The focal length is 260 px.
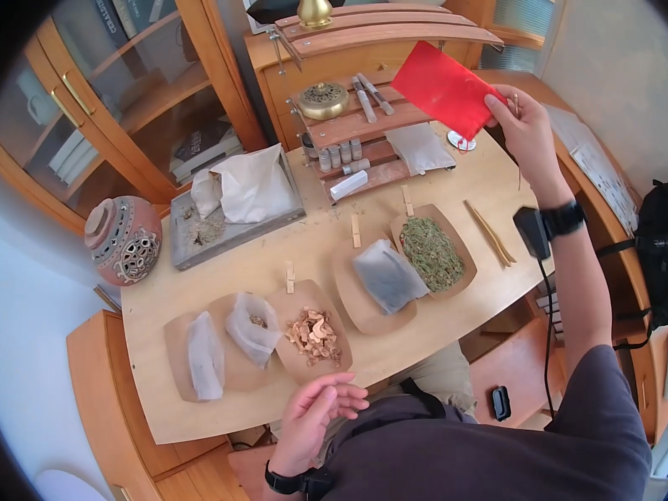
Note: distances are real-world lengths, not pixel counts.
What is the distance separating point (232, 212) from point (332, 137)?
27.0 centimetres

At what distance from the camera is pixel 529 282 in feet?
1.366

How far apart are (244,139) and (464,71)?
2.177 ft

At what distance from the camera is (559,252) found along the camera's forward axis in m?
0.229

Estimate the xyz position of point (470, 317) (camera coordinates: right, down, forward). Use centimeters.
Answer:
(24.4, 12.0, 40.2)

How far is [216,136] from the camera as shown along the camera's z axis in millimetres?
735

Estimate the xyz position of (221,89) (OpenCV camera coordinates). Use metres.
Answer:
(-0.292, -0.408, 0.513)

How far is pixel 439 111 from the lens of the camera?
286mm

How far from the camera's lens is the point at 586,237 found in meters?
0.191

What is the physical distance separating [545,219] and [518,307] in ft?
3.993

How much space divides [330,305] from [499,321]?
3.494ft

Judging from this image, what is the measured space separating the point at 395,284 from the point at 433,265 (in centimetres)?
8.3

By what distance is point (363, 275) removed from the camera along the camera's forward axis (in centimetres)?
42.9

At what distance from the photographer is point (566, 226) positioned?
206mm

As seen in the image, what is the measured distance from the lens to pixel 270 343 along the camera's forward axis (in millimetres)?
375

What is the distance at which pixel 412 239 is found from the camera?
0.455 metres

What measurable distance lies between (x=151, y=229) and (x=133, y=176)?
310 mm

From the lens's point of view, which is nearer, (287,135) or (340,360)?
(340,360)

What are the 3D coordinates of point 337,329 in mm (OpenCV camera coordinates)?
(5, 131, 414)
